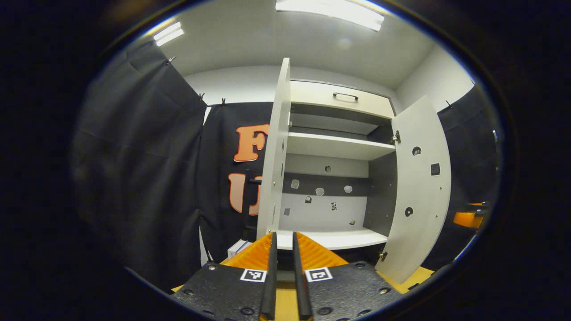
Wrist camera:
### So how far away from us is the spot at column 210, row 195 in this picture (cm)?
78.4

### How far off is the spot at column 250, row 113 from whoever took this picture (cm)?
82.0

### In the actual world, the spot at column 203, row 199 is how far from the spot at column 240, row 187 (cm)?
29.6

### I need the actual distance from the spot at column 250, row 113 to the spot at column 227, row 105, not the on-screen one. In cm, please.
20.2

